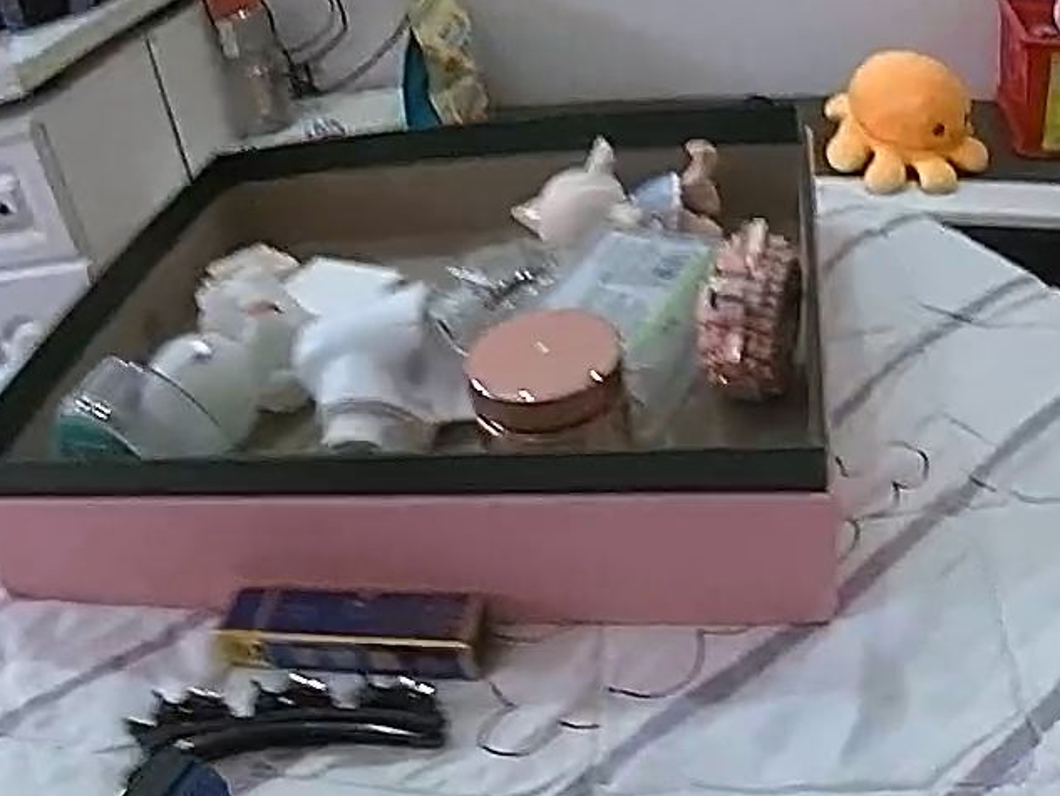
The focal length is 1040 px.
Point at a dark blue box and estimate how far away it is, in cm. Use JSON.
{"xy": [355, 632], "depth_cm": 27.4}
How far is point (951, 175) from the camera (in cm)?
112.6
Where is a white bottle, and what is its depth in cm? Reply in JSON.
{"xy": [360, 369], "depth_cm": 31.4}
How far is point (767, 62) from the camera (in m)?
1.37
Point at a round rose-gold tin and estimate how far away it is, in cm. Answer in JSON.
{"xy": [548, 377], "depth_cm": 27.9}
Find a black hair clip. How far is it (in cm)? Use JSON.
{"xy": [293, 724], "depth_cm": 25.7}
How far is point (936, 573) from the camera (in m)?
0.28
